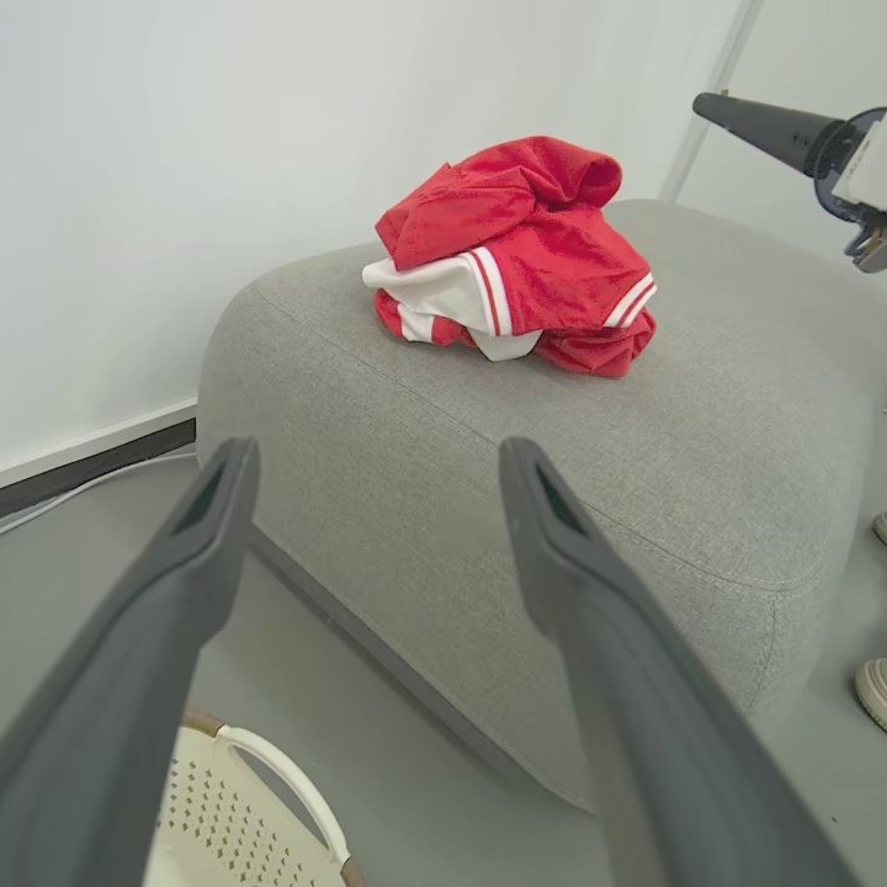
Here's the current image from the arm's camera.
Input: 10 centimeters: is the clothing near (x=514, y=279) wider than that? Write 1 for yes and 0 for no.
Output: 1
